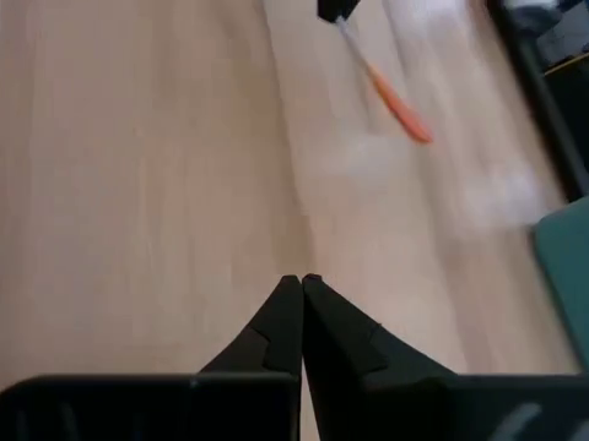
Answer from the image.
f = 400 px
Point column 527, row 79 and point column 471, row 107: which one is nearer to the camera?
Point column 471, row 107.
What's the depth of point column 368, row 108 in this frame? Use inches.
I'd say 11 inches.
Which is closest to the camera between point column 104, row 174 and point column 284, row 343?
It's point column 284, row 343.
